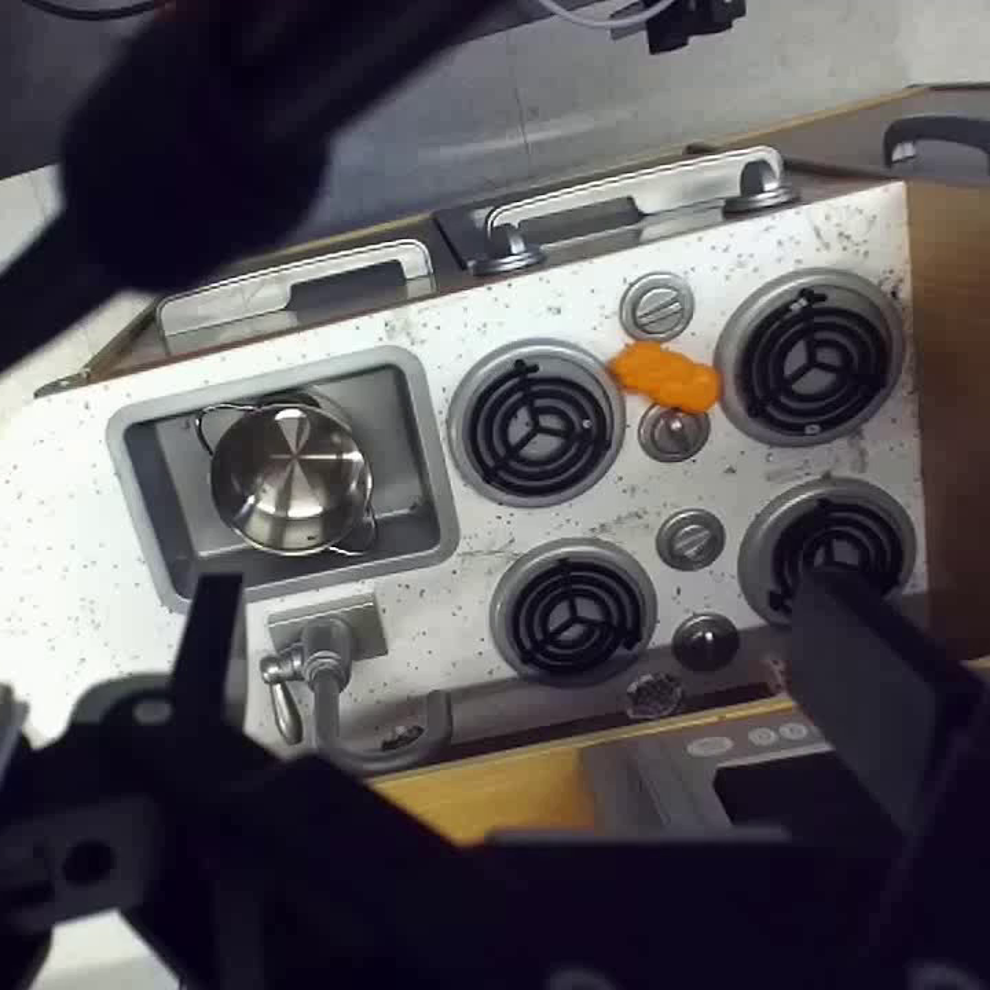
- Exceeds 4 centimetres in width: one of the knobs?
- Yes
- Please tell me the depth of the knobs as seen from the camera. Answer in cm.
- Approximately 73.6 centimetres
